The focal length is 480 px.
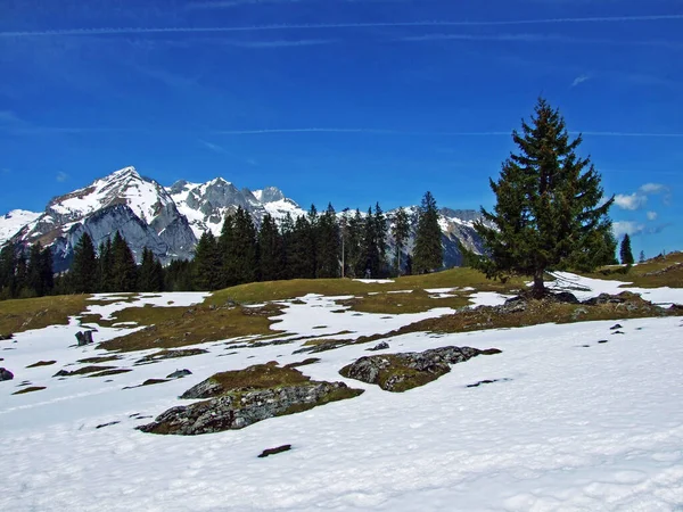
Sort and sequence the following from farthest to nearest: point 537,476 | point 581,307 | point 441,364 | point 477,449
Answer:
point 581,307 > point 441,364 > point 477,449 > point 537,476

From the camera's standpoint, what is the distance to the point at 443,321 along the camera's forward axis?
3681cm

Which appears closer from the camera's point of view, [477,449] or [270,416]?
[477,449]

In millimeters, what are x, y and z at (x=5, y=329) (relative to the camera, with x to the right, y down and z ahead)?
(-47099, 10280, 67000)

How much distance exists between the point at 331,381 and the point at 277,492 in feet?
34.0

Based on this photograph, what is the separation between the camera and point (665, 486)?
23.9 ft

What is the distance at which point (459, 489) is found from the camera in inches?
340

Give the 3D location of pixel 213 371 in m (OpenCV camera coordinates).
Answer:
(-7.59, 6.84, 28.34)

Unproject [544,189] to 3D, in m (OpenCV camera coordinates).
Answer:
(15.98, -5.24, 37.62)

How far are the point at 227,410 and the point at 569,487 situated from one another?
11832mm

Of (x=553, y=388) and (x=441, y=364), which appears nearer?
(x=553, y=388)

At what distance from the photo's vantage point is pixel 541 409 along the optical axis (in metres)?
13.3

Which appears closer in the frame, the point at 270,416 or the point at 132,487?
the point at 132,487

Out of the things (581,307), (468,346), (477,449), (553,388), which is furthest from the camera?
(581,307)

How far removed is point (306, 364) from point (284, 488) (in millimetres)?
15477

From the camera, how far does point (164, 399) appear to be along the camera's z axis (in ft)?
69.6

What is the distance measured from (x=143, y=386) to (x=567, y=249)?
2988cm

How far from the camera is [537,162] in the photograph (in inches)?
1462

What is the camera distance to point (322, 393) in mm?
18047

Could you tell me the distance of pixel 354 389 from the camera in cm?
1859

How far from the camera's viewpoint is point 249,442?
1405 cm

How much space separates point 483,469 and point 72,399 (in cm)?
2272

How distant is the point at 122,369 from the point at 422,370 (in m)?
24.3
